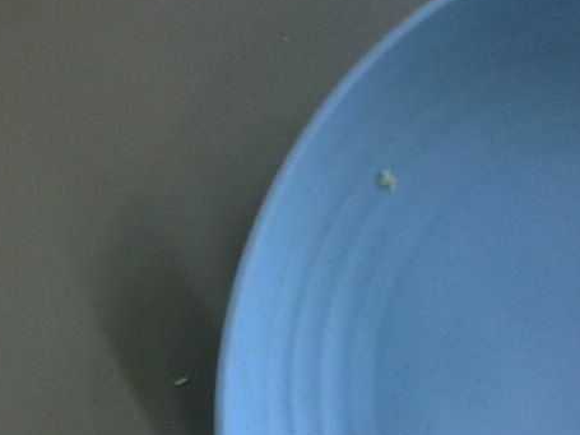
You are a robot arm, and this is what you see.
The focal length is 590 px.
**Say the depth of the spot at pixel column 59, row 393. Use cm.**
Approx. 14.8 cm.

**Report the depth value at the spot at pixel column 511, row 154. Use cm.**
Approx. 16.5 cm.

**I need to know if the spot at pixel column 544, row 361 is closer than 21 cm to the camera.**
Yes.

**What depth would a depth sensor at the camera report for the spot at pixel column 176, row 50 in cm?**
Approx. 15.6 cm.

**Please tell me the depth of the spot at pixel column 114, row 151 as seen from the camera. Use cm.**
Approx. 15.2 cm.

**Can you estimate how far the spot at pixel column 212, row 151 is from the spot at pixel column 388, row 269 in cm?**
Approx. 5.6 cm.

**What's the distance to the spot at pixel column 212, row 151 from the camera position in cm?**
Approx. 15.7 cm.

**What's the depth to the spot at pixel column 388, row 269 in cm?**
Approx. 16.0 cm.

